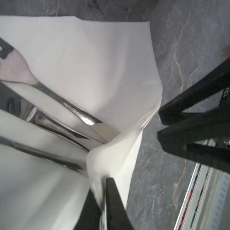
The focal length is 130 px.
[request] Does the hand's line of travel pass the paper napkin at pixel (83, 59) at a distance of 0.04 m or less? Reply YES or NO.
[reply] NO
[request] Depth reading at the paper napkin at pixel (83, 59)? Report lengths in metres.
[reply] 0.111 m
